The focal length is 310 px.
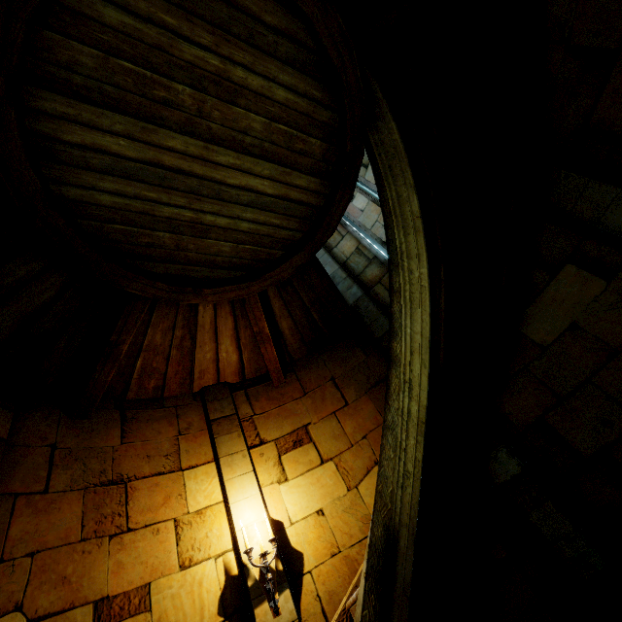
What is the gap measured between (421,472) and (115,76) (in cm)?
436

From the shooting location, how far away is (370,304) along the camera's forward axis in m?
6.66

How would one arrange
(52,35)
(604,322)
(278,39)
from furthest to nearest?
(604,322), (278,39), (52,35)

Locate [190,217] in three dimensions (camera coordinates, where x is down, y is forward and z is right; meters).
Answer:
(-1.12, 3.71, -1.44)

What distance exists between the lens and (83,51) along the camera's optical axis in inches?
100

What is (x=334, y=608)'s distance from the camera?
3.94 metres

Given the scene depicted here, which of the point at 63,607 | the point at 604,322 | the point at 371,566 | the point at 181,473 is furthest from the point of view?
the point at 181,473

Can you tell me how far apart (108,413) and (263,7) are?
5.76 m

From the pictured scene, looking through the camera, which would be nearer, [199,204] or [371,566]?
[371,566]

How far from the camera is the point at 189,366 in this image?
559cm

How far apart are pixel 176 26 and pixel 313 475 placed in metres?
5.82

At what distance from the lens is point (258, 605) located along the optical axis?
378 centimetres

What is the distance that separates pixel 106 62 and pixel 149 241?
5.48 feet

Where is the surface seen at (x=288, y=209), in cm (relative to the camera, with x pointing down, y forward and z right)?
(-137, 418, -31)

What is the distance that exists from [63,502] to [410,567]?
4.17 m

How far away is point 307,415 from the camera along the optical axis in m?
5.87

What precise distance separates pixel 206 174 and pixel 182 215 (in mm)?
557

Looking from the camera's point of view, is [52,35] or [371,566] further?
[52,35]

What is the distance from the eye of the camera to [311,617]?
3.86 meters

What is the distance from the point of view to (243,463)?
199 inches

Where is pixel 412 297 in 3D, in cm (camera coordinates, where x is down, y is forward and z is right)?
(-14, 334, 109)

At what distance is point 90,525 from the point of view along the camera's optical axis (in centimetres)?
387

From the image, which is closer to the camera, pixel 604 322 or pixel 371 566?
pixel 371 566
